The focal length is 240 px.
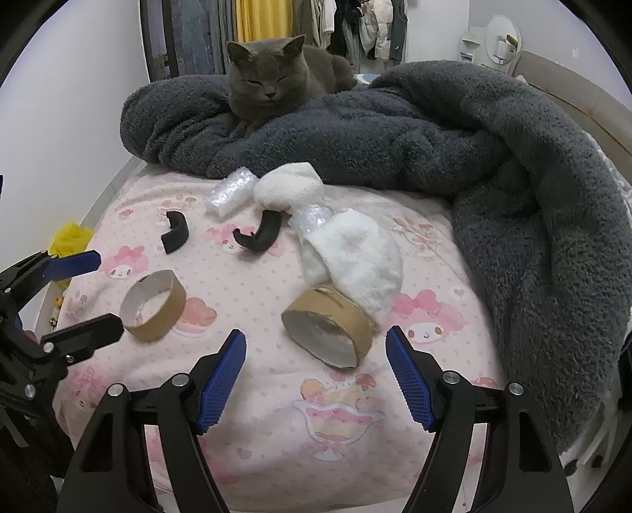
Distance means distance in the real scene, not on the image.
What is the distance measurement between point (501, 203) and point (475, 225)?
0.039 metres

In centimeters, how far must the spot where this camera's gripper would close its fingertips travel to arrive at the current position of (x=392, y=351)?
4.2

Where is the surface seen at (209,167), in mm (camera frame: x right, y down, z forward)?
(-147, -137, 293)

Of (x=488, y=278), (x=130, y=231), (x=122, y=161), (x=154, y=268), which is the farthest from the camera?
(x=122, y=161)

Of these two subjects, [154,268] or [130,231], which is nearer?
[154,268]

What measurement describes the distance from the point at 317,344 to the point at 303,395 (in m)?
0.036

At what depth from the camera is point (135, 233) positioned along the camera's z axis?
0.733 ft

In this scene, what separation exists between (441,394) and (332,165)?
25.0 cm

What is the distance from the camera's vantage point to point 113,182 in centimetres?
114.6

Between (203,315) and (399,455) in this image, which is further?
(203,315)

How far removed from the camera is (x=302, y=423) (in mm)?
120

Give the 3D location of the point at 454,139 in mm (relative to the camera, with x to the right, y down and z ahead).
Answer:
(153, -139, 207)

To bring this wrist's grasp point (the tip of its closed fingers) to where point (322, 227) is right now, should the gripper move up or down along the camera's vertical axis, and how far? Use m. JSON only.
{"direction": "up", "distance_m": 0.060}

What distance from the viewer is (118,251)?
0.204 m

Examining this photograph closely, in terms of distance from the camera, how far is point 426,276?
0.190 meters

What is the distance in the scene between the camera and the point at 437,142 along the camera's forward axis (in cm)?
22.2

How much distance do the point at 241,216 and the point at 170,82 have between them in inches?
10.94

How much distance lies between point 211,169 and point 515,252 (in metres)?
0.356

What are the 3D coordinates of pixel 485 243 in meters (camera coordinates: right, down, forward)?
(0.148, -0.020, 0.173)

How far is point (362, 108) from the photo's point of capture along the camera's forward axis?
0.899 ft

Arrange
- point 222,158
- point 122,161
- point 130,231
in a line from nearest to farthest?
point 130,231
point 222,158
point 122,161

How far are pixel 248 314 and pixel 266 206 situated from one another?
10.5 centimetres

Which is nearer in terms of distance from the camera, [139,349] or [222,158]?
[139,349]

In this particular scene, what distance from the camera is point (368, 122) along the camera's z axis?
0.241 m

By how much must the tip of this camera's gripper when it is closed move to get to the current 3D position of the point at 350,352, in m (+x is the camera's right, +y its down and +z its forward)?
(0.021, 0.017, 0.013)

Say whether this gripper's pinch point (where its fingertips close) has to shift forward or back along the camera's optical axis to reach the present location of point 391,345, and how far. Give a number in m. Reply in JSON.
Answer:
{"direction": "back", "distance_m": 0.020}

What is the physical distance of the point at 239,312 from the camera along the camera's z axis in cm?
16.7
